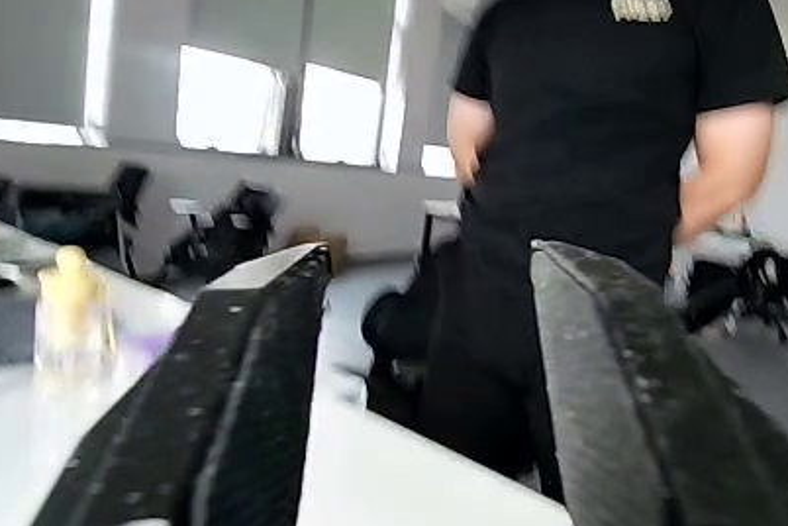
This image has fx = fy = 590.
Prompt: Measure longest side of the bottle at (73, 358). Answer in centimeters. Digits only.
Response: 18.2

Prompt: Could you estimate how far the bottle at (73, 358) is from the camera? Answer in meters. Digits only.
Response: 0.787

